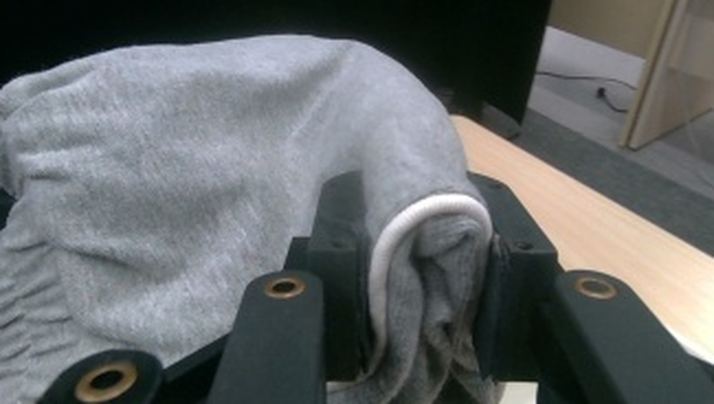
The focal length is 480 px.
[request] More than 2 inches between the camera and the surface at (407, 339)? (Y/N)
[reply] Y.
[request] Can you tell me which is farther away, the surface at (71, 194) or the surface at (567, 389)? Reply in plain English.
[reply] For the surface at (71, 194) versus the surface at (567, 389), the deeper object is the surface at (71, 194).
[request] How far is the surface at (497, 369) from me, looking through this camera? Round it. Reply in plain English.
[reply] The image puts the surface at (497, 369) at a depth of 3 inches.
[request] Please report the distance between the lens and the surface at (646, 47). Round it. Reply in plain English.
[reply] Looking through the camera, the surface at (646, 47) is about 58 inches away.
